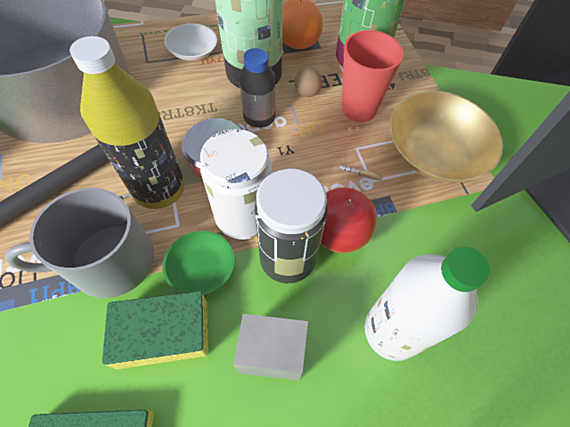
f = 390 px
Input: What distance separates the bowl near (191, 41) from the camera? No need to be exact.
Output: 0.65 m
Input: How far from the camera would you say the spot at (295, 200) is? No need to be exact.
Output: 0.35 m
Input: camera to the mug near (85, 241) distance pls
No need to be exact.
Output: 0.48 m
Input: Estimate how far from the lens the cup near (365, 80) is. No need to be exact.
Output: 0.50 m
